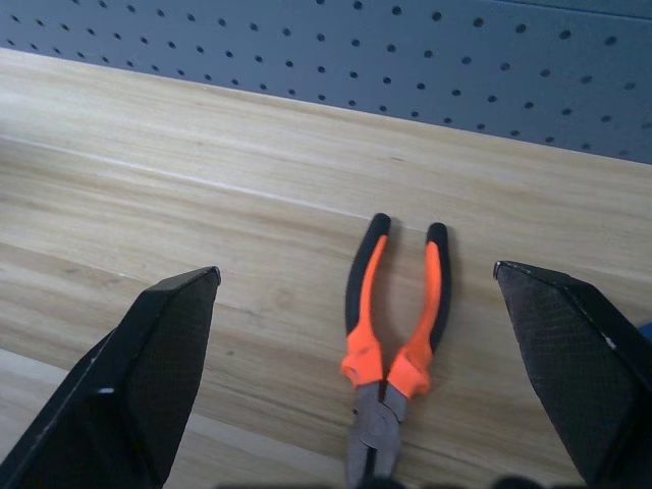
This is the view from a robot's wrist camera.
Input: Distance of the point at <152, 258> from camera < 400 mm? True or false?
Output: True
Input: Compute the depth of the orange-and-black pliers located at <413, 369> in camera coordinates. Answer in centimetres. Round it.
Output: Approx. 18 cm
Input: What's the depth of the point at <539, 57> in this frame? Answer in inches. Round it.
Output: Approx. 9 in
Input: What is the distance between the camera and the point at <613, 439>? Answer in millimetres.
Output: Approx. 64 mm
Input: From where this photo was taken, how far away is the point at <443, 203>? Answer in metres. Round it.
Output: Approx. 0.25 m
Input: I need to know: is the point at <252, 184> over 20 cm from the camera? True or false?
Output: True
